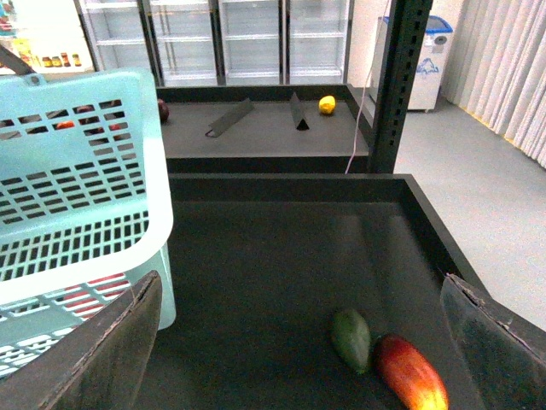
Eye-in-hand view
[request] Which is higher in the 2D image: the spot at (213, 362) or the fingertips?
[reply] the fingertips
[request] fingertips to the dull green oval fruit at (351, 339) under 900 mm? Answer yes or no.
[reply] yes
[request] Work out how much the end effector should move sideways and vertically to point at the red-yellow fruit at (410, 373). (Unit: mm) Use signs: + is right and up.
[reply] [+167, -328]
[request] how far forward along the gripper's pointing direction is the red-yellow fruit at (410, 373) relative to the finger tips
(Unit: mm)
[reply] 192
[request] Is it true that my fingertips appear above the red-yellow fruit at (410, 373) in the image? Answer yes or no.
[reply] yes
